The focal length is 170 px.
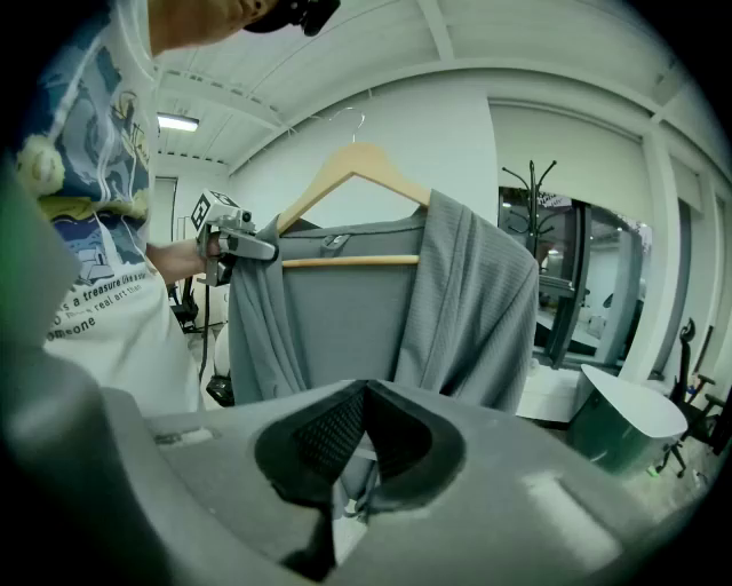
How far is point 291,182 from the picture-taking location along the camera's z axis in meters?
1.69

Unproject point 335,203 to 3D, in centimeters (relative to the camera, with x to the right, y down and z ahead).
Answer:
(-28.2, -78.9, 142.7)

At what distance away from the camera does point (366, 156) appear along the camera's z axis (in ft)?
0.61

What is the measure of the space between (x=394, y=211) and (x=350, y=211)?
0.39 meters

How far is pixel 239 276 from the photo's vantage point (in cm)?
25.0

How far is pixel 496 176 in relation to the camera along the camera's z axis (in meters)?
0.81

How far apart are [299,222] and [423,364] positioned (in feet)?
0.84

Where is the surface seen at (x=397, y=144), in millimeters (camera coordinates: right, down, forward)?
(228, -1116, 1071)

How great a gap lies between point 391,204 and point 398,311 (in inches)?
46.73

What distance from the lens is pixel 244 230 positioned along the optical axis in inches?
10.38

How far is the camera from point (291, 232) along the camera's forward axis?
243mm

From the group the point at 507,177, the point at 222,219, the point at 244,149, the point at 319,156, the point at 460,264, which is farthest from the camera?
the point at 244,149

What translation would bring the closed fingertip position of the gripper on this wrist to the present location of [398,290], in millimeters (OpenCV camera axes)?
(43, -55, 92)

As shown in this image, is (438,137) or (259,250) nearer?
(259,250)

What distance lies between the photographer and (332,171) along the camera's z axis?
200 mm

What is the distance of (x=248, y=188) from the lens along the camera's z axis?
7.308 feet

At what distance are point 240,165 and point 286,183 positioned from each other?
5.392ft

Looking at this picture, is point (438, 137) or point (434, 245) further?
point (438, 137)

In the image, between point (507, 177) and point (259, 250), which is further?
point (507, 177)

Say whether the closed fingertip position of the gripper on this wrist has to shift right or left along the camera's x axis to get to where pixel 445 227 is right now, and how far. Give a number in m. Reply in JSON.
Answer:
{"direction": "right", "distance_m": 0.097}

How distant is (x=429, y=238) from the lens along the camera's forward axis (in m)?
0.18

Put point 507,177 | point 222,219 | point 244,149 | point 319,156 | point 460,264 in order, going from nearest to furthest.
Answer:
point 460,264, point 222,219, point 507,177, point 319,156, point 244,149

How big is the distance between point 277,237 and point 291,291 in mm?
84

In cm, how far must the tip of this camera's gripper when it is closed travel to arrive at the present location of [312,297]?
14.7

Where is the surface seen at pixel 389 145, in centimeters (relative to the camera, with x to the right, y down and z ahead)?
(17.0, -112.9, 110.0)

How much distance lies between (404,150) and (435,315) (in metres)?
1.40
